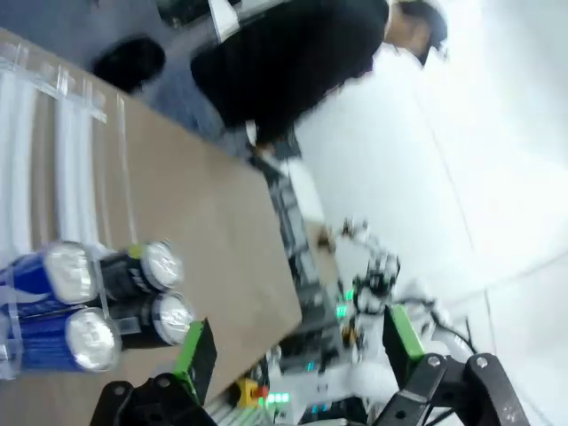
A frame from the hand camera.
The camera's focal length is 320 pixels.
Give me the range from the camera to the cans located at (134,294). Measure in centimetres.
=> Approximately 30.0 centimetres
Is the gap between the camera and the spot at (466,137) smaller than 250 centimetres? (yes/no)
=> No
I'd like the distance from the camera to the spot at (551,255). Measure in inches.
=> Approximately 132.3 inches
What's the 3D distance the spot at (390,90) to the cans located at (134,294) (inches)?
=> Approximately 197.9 inches
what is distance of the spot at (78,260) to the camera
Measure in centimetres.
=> Approximately 21.4 centimetres
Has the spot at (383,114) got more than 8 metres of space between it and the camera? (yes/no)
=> No
